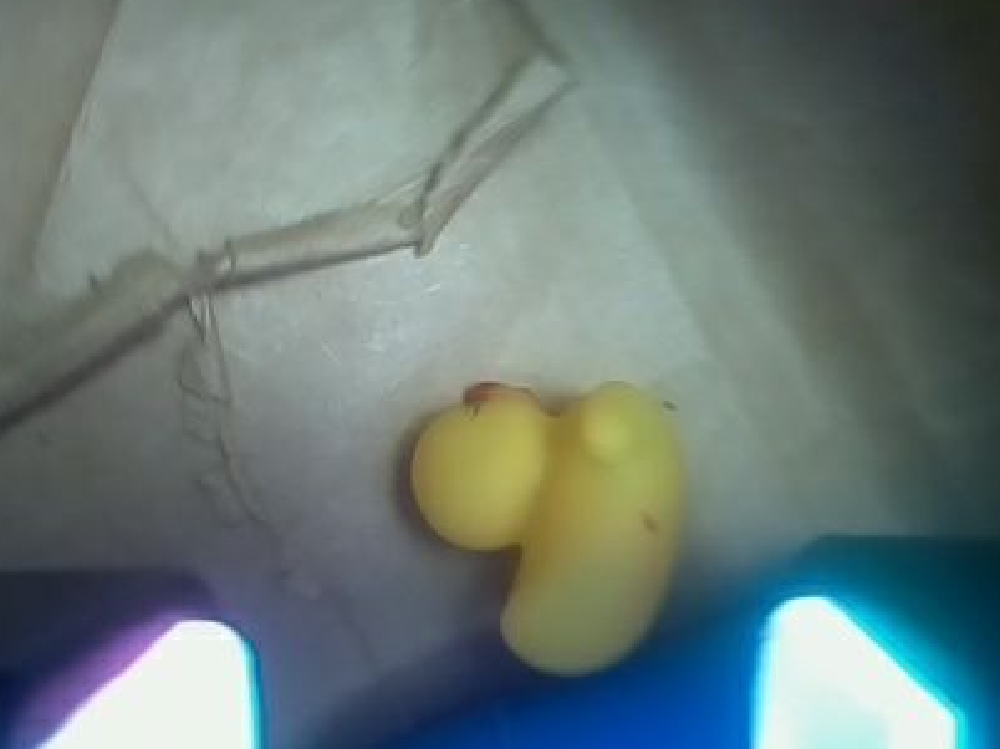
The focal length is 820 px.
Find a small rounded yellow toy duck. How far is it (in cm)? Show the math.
Pixel: (580, 488)
Edge pixels: (434, 528), (680, 528)
Size in the image = 680 - 434 = 246 px
Actual size ~ 2.8 cm
Distance = focal length * actual size / size in the image = 820 * 2.8 / 246 = 9.3 cm
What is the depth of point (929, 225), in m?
0.104
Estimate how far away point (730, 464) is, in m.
0.108
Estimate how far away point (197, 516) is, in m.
0.094
